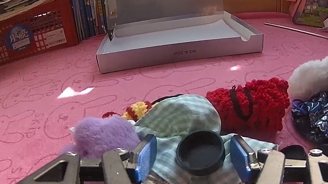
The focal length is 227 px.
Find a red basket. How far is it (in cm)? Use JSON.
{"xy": [28, 37], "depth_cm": 50.5}
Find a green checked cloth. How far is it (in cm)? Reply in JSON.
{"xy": [182, 115], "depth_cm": 17.5}
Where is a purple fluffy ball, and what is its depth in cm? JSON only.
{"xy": [103, 136], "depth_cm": 15.8}
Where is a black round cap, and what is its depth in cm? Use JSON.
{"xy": [200, 154], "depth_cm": 14.5}
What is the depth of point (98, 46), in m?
0.524
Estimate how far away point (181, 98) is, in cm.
18.2
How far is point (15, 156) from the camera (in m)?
0.194
